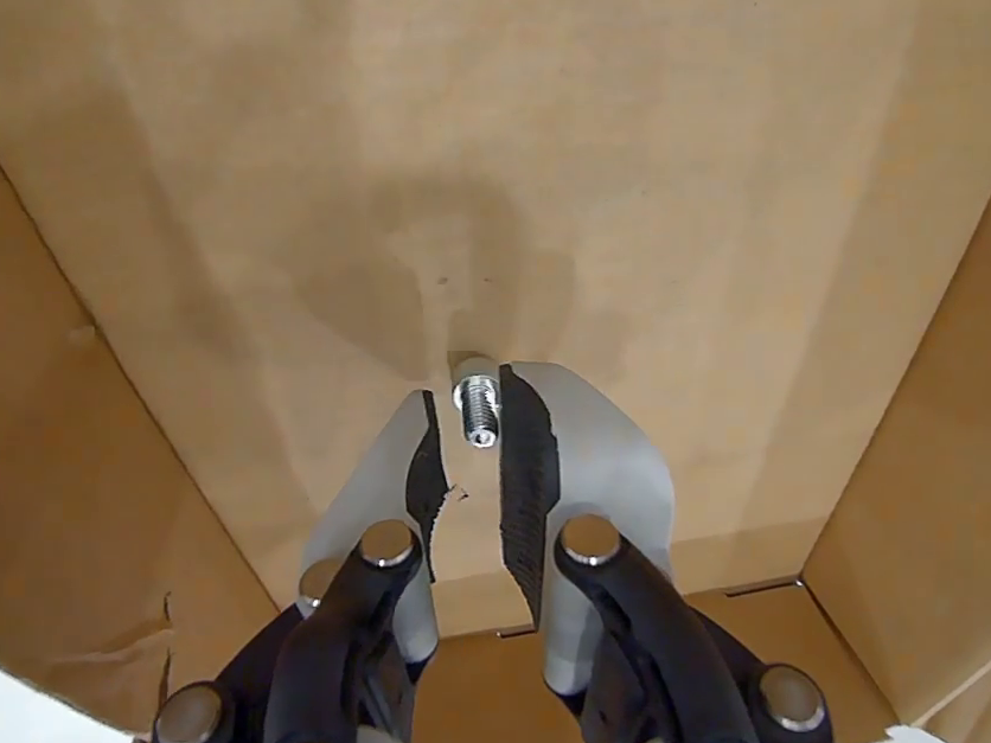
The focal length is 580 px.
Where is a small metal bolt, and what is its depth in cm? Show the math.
Pixel: (474, 380)
Edges: (475, 357), (475, 446)
Apparent span = 446 - 357 = 89 px
Physical span ≈ 2.1 cm
Depth = focal length × physical span / apparent span = 580 × 2.1 / 89 = 13.7 cm
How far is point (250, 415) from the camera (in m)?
0.136
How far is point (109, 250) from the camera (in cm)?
10.5
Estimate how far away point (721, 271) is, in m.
0.131
